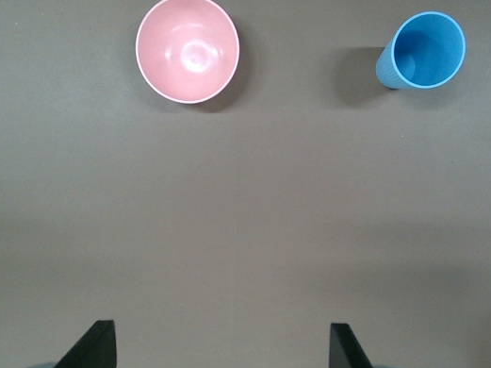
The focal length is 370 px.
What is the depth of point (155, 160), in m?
0.55
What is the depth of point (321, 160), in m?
0.54
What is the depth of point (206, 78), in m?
0.52
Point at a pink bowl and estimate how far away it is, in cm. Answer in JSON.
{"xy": [188, 42], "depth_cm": 51.2}
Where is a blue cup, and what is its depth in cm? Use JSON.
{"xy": [424, 54], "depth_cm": 47.9}
